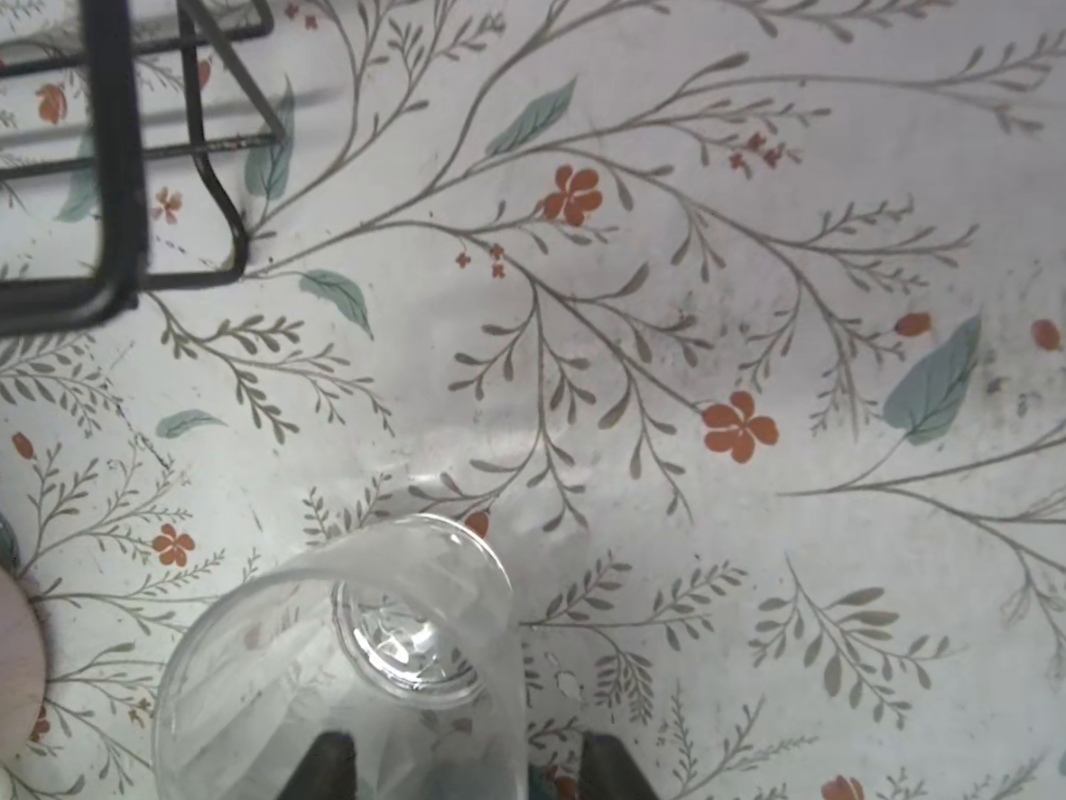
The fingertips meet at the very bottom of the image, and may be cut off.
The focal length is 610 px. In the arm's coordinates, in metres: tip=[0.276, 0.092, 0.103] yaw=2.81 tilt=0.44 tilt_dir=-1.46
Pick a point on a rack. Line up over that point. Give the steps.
Rack: pixel (91, 293)
Spot straight below the gripper: (520, 580)
Error right in the image: about -0.035 m
Error up in the image: about 0.066 m
Image right, in the arm's axes = (cos(yaw), sin(yaw)) = (cos(2.81), sin(2.81)) = (-0.946, 0.326)
Image up, in the arm's axes = (-sin(yaw), cos(yaw)) = (-0.326, -0.946)
Move = error right * image right + error up * image up = -0.035 * (-0.946, 0.326) + 0.066 * (-0.326, -0.946) = (0.012, -0.074) m
New position = tip + move = (0.276, 0.092) + (0.012, -0.074) = (0.288, 0.018) m
Length of the move = sqrt(0.012^2 + (-0.074)^2) = 0.075 m
Already lined up (within 0.02 m)? 0.075 >= 0.02, so no
